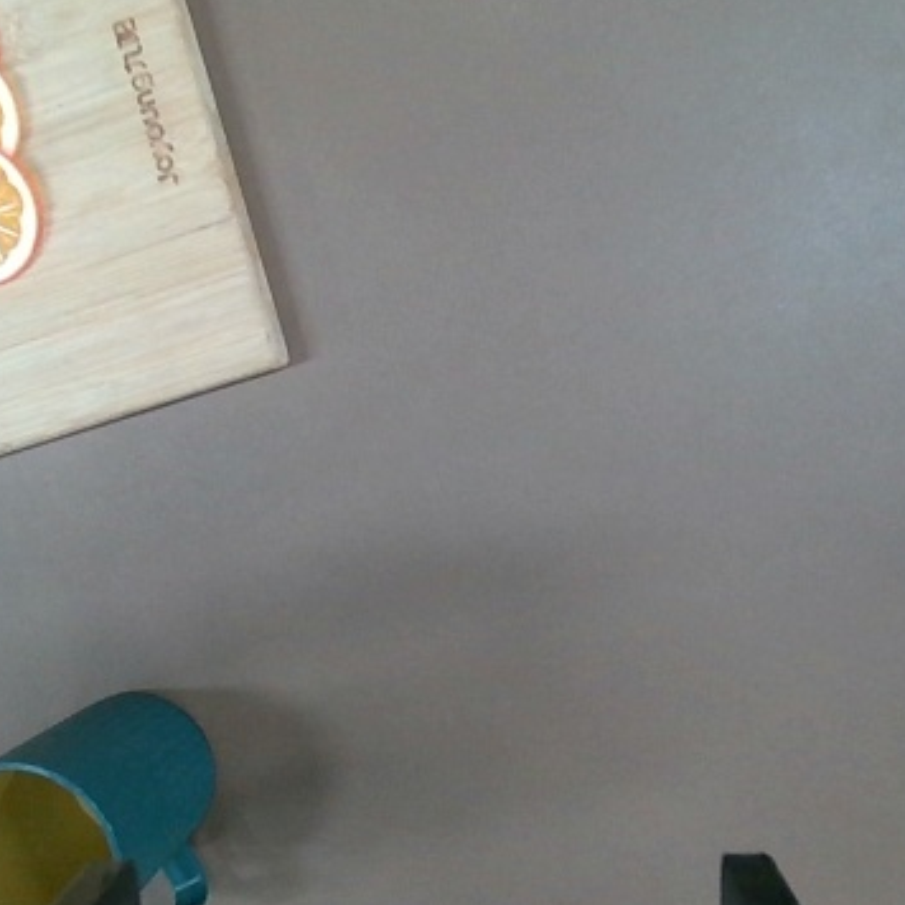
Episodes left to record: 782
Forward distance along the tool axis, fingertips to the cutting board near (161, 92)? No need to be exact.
0.27 meters

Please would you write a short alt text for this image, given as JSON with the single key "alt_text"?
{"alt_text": "Wooden board with citrus slice pictures and a blue mug on a plain grey surface"}

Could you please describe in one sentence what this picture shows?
A grey surface is seen from above, with part of a light wooden board decorated with citrus slices at the upper left, a blue mug with a yellowish inside at the lower left, and dark gripper tips at the bottom edge.

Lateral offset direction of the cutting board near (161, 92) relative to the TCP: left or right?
Left

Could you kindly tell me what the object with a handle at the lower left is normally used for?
It is normally used for drinking beverages such as tea or coffee.

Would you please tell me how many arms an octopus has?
Eight arms

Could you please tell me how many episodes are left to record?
782 episodes

